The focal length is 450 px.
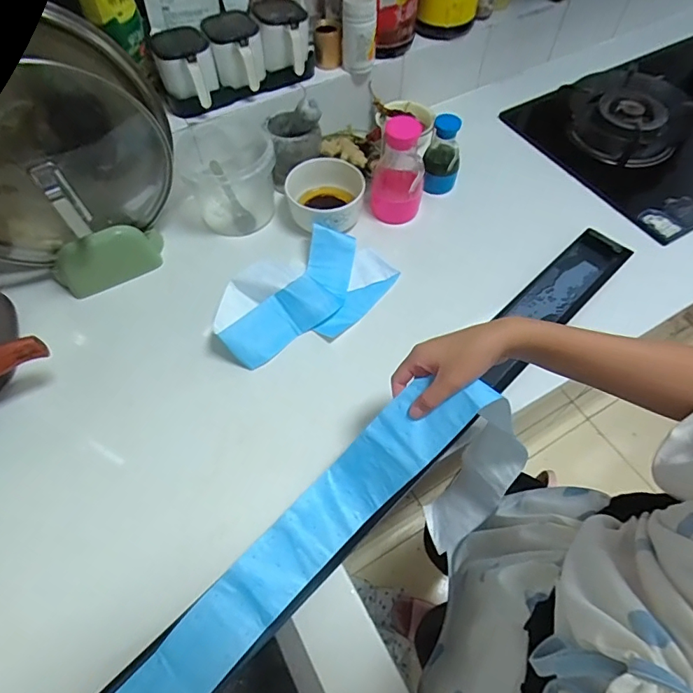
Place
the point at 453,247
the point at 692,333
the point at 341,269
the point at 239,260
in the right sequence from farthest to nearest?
the point at 692,333
the point at 453,247
the point at 239,260
the point at 341,269

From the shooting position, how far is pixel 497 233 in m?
0.879

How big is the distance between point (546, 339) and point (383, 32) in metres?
0.617

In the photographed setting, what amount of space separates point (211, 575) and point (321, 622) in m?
0.135

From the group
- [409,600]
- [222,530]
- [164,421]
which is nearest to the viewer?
[222,530]

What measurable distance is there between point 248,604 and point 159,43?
2.470 ft

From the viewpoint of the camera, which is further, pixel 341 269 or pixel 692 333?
pixel 692 333

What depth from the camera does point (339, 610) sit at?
479mm

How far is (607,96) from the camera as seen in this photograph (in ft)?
2.715

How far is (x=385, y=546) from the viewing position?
48.15 inches

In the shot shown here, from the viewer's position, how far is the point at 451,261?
899mm

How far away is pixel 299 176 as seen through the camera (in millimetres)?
785

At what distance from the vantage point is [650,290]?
2.641ft

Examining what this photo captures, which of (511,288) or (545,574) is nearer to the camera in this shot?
(545,574)

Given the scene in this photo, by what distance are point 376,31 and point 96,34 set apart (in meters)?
0.416

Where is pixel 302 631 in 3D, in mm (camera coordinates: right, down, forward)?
(-46, 292, 466)

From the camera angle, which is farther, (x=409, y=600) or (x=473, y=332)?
(x=409, y=600)

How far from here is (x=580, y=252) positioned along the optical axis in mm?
724

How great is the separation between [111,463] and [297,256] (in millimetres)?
409

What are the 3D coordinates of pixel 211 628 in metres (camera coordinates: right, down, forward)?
(-0.135, 0.283, 0.457)

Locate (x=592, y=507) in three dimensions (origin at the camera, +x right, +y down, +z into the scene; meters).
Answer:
(0.235, 0.154, 0.435)

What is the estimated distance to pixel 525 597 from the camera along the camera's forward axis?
377 millimetres

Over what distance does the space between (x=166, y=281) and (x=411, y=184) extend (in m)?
0.447
